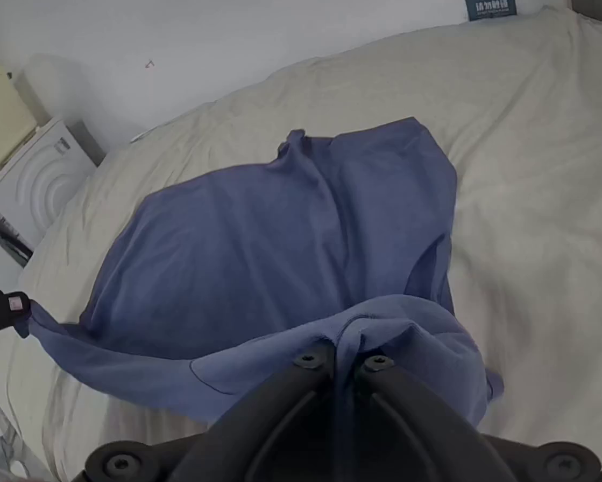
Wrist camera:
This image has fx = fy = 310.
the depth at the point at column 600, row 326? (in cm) About 15.4 centimeters.
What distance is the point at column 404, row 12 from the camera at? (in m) About 0.748 meters.
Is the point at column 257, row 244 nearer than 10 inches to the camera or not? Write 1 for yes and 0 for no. 0
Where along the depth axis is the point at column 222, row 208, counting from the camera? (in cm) About 45.6 centimeters.
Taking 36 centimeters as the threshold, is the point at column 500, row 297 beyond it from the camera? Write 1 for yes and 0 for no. 0
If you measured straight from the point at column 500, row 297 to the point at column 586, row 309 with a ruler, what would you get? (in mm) About 78 millimeters.
